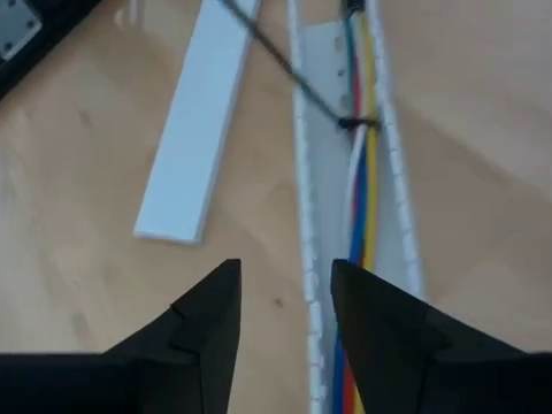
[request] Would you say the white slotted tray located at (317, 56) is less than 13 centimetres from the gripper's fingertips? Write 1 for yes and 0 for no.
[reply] 0
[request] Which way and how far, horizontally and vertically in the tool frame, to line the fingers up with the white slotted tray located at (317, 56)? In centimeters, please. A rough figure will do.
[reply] 3 to the right and 7 up
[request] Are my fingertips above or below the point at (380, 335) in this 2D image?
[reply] above
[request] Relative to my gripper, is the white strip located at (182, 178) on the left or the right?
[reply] left
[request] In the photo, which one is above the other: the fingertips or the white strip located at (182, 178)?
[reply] the white strip located at (182, 178)
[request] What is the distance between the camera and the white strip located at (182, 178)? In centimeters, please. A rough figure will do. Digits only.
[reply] 26
